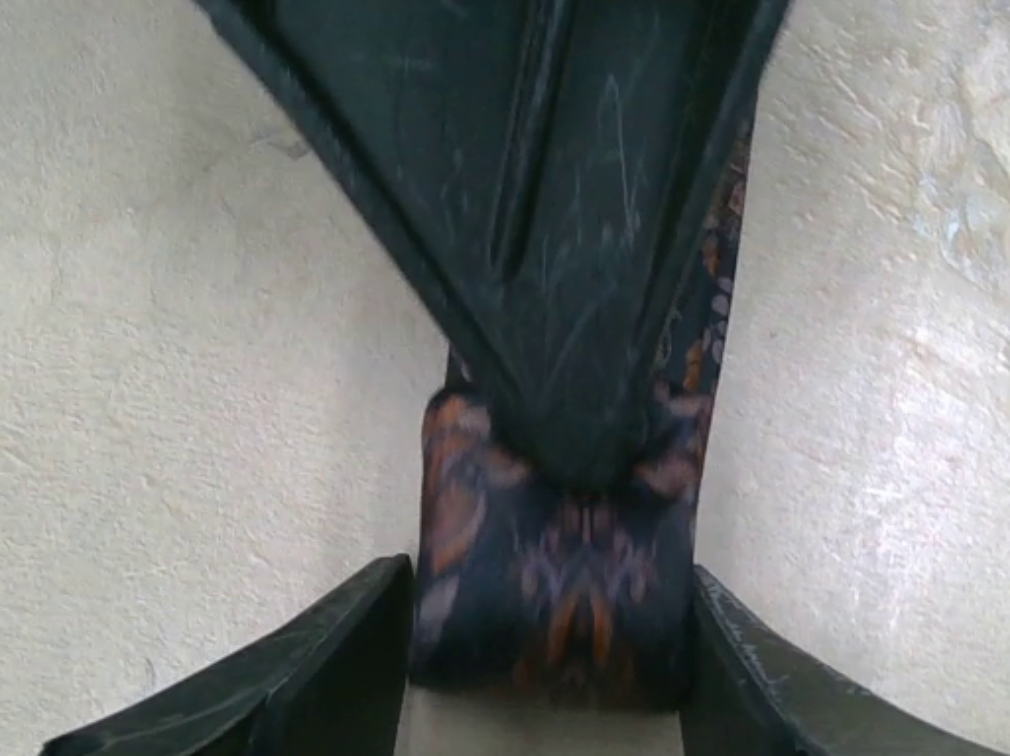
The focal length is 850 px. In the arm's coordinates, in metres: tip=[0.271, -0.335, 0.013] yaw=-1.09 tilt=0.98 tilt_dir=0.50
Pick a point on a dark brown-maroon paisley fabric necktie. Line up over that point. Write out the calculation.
Dark brown-maroon paisley fabric necktie: pixel (556, 569)
Going straight down, the gripper lands at: (539, 580)
Error right in the image: about 0.005 m
Error up in the image: about 0.002 m
Image right, in the arm's axes = (cos(yaw), sin(yaw)) = (cos(-1.09), sin(-1.09)) = (0.462, -0.887)
Image up, in the arm's axes = (-sin(yaw), cos(yaw)) = (0.887, 0.462)
Move = error right * image right + error up * image up = 0.005 * (0.462, -0.887) + 0.002 * (0.887, 0.462) = (0.004, -0.004) m
Target = tip + move = (0.271, -0.335) + (0.004, -0.004) = (0.275, -0.339) m
Distance to move = sqrt(0.004^2 + (-0.004)^2) = 0.006 m
Lined up to begin with (within 0.02 m)? 0.006 < 0.02, so yes
